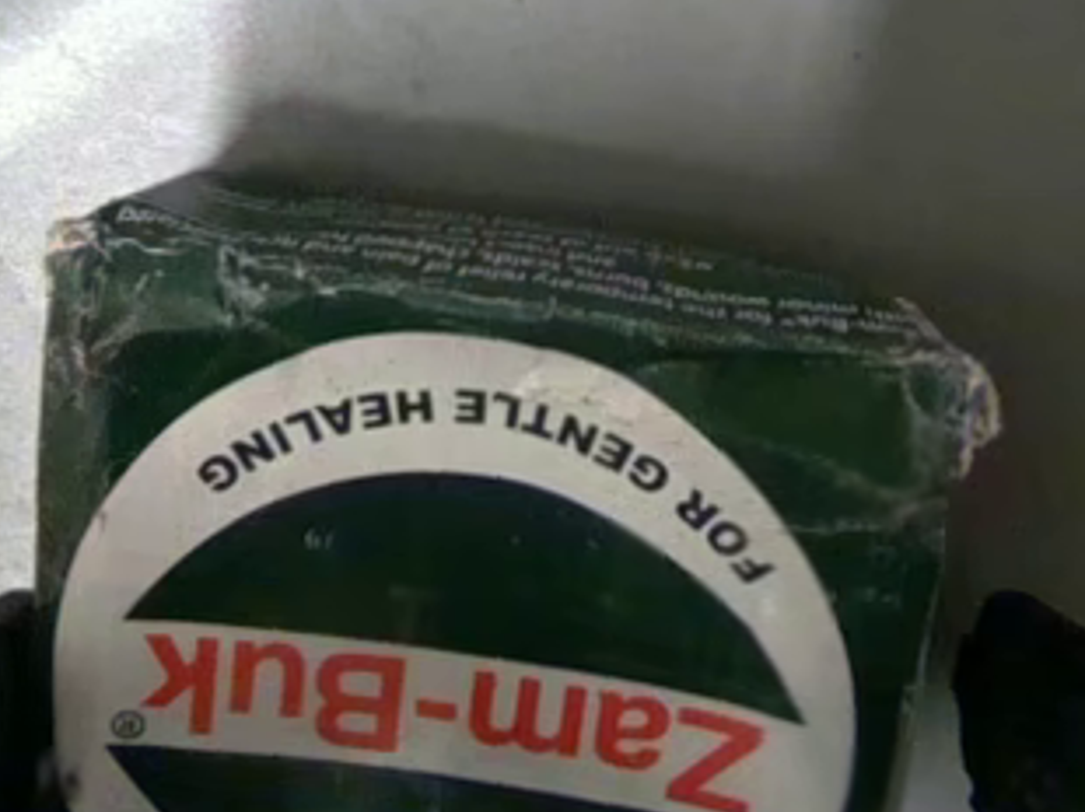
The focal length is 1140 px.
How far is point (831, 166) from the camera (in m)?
0.100
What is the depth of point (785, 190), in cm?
10.0
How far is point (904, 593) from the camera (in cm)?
7.3
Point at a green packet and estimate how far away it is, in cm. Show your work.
Position in the image: (491, 477)
Edge pixels: (39, 499), (925, 632)
Size in the image = sqrt((925 - 39)^2 + (632 - 499)^2) = 896 px
Actual size ≈ 6.0 cm
Depth = focal length * actual size / size in the image = 1140 * 6.0 / 896 = 7.6 cm
